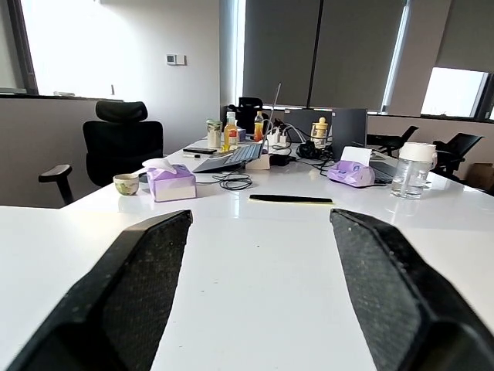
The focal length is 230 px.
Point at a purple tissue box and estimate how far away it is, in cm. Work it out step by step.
Position in the image: (168, 185)
Endpoints: (149, 185), (195, 180)
Span in pixels = √((195 - 149)² + (185 - 180)²) = 46 px
True span ≈ 10.6 cm
Distance = focal length × true span / span in pixels = 230 × 10.6 / 46 = 53.0 cm
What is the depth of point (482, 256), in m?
0.401
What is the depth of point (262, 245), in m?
0.395
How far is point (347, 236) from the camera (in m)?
0.084
